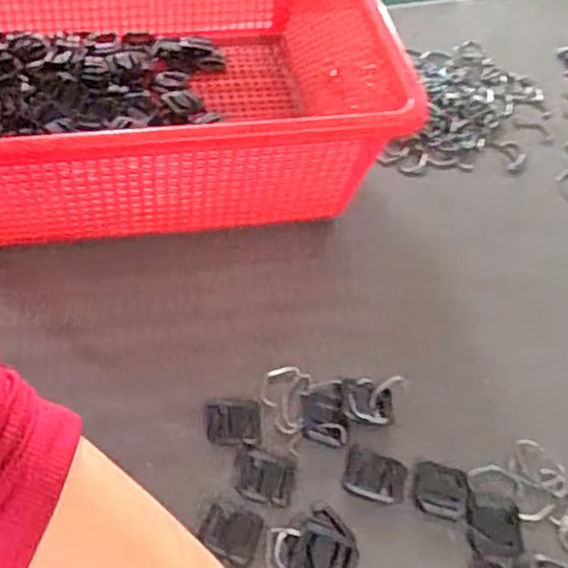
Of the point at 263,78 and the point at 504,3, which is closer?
the point at 263,78

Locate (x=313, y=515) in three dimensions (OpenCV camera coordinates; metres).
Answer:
(0.017, 0.136, 0.412)

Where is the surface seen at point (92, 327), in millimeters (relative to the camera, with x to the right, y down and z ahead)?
(-133, 30, 469)

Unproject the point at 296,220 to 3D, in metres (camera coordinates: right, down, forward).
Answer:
(0.009, -0.049, 0.535)

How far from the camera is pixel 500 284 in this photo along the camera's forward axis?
537 millimetres

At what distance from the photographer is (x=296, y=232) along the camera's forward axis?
539 millimetres

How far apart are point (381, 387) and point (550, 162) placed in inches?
11.71

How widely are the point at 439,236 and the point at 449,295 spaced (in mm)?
56

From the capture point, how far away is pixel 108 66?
59.9 centimetres

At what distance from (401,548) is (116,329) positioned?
23.0 centimetres

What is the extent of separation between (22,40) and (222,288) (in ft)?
1.012

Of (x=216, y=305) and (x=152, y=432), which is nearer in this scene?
(x=152, y=432)

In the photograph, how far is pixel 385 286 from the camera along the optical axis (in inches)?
20.47

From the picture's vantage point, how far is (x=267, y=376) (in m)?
0.463

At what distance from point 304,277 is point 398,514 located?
18.1cm

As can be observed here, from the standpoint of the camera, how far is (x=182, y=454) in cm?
42.3

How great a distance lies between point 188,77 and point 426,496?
41.0cm

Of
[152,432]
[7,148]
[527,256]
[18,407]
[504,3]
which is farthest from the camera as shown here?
[504,3]

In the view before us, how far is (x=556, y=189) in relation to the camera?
2.016 feet

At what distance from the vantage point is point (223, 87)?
0.632 meters

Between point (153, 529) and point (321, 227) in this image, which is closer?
point (153, 529)

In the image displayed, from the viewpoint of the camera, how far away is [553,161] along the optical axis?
63.3cm

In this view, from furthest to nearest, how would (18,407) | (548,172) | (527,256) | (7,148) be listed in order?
(548,172)
(527,256)
(7,148)
(18,407)
